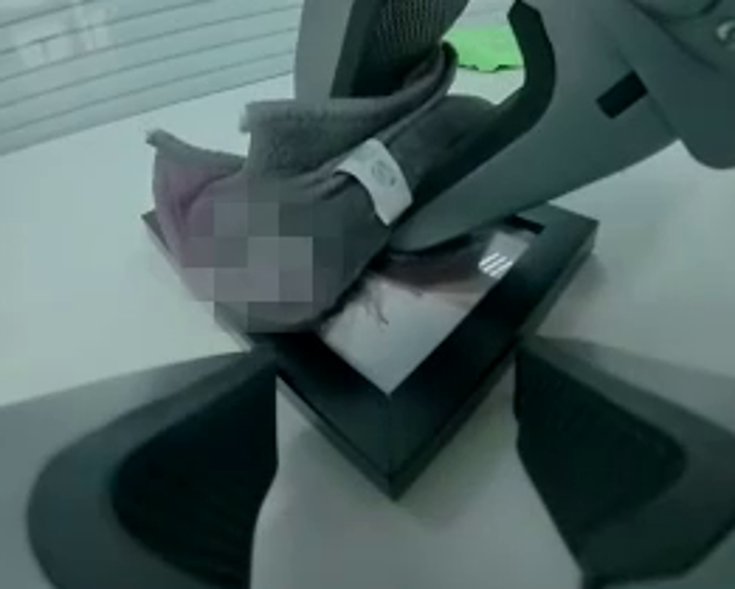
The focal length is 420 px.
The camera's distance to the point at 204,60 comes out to 35.2 centimetres.
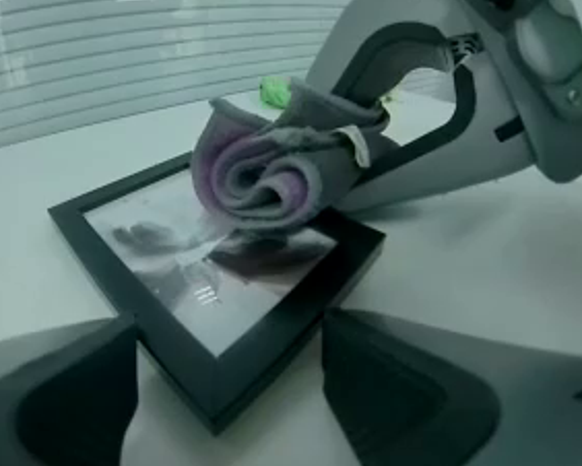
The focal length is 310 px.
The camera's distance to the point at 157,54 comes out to 34.4 centimetres.
